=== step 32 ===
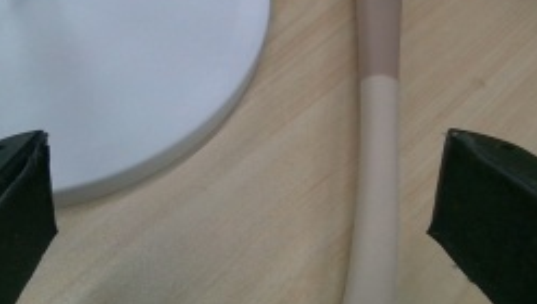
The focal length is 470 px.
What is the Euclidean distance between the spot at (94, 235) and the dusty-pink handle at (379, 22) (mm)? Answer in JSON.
{"result_mm": 145}
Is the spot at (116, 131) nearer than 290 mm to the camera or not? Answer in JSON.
{"result": true}
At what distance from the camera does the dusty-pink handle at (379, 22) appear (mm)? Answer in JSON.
{"result_mm": 207}
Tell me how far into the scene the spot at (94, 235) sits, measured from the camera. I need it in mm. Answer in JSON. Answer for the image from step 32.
{"result_mm": 143}
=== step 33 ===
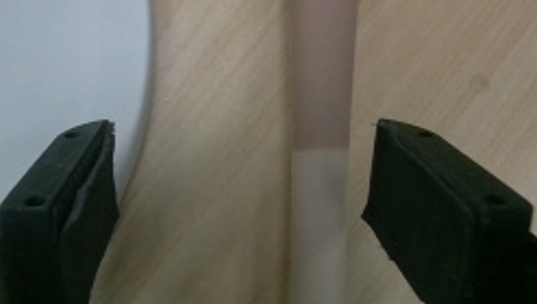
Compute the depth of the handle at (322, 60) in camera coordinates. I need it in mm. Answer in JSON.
{"result_mm": 137}
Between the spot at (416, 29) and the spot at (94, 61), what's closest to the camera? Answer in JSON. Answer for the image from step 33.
{"result": "spot at (94, 61)"}
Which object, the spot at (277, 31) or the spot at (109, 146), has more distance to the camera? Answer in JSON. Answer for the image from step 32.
{"result": "spot at (277, 31)"}
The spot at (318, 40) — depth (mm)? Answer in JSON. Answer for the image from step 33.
{"result_mm": 138}
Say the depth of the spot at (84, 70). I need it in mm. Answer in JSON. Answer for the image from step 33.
{"result_mm": 112}
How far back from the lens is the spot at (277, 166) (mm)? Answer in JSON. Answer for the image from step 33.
{"result_mm": 130}
